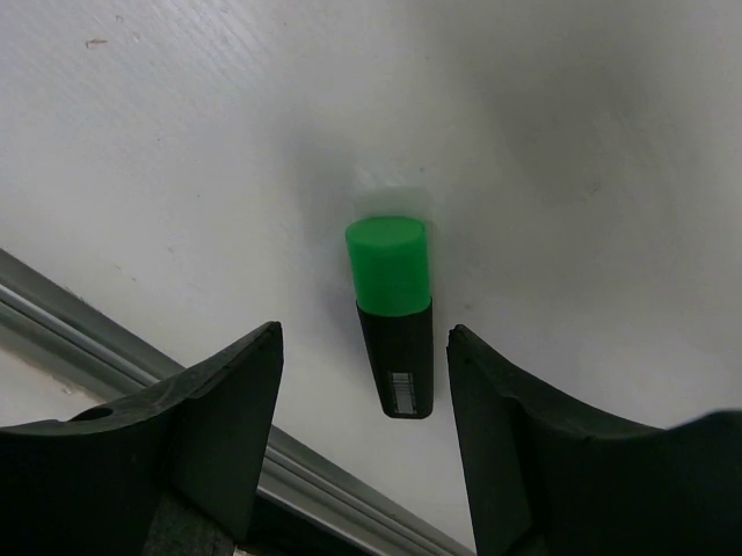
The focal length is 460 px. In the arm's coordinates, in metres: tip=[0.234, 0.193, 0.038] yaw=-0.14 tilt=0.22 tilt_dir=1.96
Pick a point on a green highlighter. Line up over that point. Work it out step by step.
Green highlighter: at (387, 246)
Spot straight below the gripper: (368, 306)
Offset right in the picture ≈ 0.007 m
Offset up in the picture ≈ 0.025 m
Picture right, in the arm's axes = (cos(yaw), sin(yaw)) = (cos(-0.14), sin(-0.14)) = (0.990, -0.140)
Picture up, in the arm's axes = (-sin(yaw), cos(yaw)) = (0.140, 0.990)
Move = offset right × picture right + offset up × picture up = 0.007 × (0.990, -0.140) + 0.025 × (0.140, 0.990) = (0.010, 0.024) m
Target = tip + move = (0.234, 0.193) + (0.010, 0.024) = (0.244, 0.217) m
Distance to move = √(0.010² + 0.024²) = 0.026 m
Lined up before the move (within 0.02 m)? 0.026 ≥ 0.02, so no
